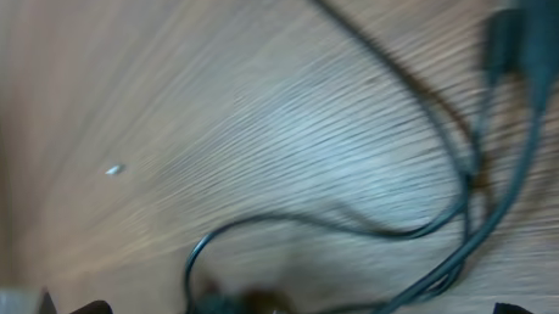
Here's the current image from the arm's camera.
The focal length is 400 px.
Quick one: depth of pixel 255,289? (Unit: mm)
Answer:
Roughly 229mm.
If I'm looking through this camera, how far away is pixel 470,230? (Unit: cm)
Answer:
I'd say 13.5cm.
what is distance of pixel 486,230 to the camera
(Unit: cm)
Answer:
Roughly 12.9cm.
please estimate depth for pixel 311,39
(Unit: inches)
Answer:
I'd say 7.3in.
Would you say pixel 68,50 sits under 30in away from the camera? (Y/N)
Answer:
Y
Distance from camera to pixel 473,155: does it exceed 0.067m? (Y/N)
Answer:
Y
